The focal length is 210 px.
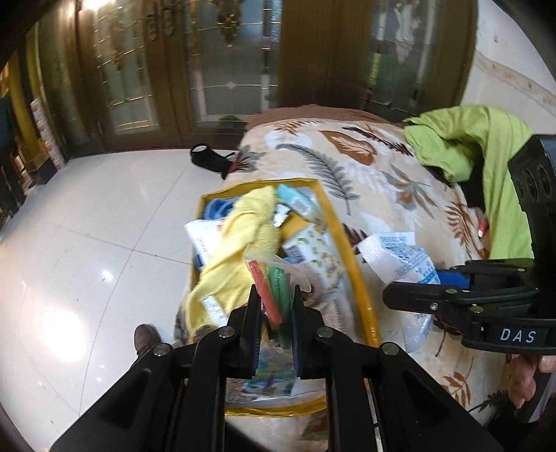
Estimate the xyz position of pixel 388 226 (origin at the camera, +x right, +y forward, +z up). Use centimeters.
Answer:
(19.2, 32.9, 1.6)

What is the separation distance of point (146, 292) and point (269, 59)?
1.158m

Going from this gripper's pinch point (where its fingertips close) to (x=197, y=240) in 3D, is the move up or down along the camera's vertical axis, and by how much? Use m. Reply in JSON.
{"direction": "up", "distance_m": 0.029}

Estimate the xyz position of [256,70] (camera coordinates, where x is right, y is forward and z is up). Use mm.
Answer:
(-97, 841, 828)

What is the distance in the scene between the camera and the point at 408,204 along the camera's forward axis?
0.367 m

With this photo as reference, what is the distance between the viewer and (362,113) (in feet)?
1.858

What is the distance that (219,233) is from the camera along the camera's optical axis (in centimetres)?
23.8

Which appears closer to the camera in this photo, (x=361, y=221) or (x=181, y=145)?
(x=361, y=221)

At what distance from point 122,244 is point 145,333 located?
1.504ft

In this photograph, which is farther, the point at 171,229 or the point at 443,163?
the point at 171,229

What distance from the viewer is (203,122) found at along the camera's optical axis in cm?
111.3

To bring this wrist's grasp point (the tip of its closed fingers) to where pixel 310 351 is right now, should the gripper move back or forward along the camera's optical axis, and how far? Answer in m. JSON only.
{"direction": "back", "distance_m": 0.060}

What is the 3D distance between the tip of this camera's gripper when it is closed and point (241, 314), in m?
0.040

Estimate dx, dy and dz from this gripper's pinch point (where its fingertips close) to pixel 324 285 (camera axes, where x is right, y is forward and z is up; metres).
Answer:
(0.052, 0.089, -0.018)

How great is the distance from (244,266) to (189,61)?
1219 mm

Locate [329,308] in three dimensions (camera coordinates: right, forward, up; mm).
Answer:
(56, 208, -75)

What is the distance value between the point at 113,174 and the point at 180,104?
66.6 cm

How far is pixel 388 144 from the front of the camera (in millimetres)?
510

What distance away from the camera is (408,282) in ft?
0.378

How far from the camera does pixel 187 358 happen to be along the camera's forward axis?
0.218ft

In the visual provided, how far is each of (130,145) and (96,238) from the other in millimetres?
872

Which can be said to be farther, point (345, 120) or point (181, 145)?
point (181, 145)

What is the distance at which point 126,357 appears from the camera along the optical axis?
0.505 metres

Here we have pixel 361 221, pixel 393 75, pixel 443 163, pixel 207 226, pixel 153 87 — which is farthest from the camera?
pixel 153 87

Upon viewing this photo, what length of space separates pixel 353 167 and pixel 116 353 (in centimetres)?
91.6

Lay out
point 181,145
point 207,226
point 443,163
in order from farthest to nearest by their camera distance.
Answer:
1. point 181,145
2. point 443,163
3. point 207,226

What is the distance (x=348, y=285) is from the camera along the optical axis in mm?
234
